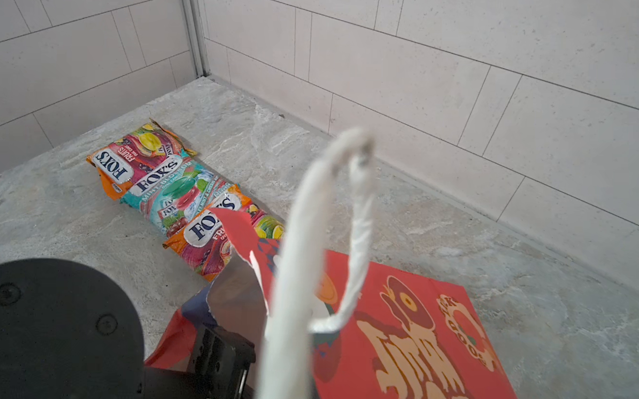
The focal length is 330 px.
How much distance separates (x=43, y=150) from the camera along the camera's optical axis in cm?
61.9

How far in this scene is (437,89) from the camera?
1.641 ft

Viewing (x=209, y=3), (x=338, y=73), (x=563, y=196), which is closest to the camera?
(x=563, y=196)

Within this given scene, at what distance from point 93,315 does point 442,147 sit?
1.756ft

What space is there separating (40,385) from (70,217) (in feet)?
1.668

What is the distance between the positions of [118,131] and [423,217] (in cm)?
59.3

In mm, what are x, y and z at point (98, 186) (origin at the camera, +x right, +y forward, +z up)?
(-374, 513, 20)

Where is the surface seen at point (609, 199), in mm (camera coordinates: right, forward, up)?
(356, 445, 2)

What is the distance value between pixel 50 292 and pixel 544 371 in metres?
0.463

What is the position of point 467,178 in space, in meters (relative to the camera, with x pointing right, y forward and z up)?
(0.232, 0.546, 0.031)

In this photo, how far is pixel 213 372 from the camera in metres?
0.178

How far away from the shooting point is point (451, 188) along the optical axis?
0.572m

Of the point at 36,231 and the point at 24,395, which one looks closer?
the point at 24,395

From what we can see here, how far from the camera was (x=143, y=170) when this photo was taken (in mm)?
505

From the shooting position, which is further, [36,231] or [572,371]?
[36,231]

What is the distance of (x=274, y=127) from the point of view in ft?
2.144

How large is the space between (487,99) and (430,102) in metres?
0.078

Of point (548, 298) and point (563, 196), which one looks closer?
point (548, 298)

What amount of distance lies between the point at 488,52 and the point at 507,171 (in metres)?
0.162

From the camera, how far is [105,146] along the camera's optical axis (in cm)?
58.3

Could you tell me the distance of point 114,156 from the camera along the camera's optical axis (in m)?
0.516

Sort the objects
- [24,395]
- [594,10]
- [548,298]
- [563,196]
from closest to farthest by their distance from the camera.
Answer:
[24,395] → [594,10] → [548,298] → [563,196]

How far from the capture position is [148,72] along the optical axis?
722mm
